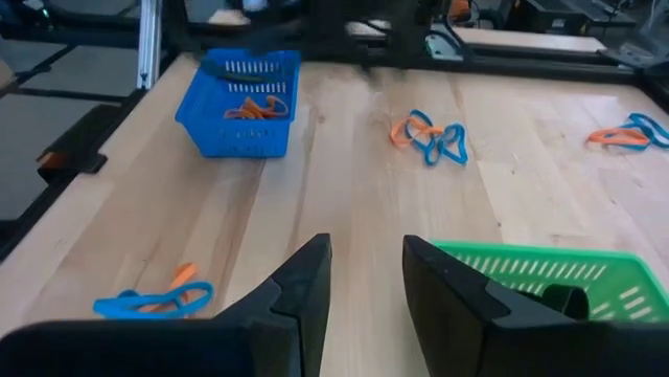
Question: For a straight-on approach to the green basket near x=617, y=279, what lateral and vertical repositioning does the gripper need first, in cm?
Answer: right: 18.7 / down: 8.6

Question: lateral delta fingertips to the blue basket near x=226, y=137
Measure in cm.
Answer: left: 12.1

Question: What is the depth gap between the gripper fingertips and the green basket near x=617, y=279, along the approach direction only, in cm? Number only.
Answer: 10.4

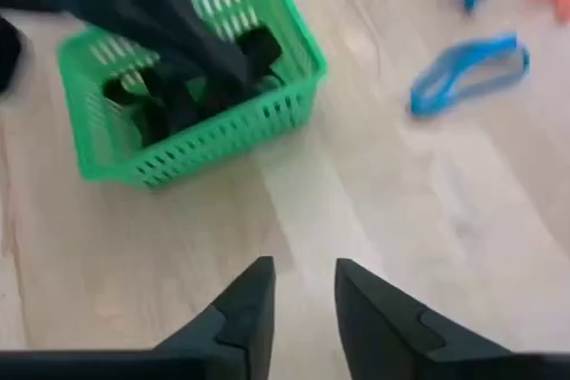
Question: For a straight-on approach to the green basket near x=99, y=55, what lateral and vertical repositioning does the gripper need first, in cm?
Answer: left: 13.2 / up: 6.5

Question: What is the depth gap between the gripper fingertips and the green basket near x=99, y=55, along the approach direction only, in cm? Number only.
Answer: 18.2

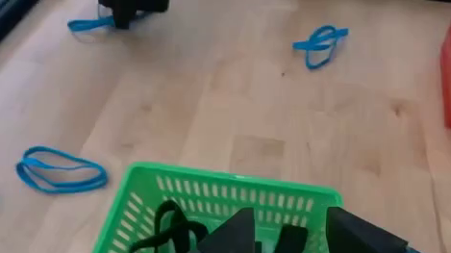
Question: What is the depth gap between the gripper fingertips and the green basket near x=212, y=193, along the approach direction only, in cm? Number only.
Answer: 11.6

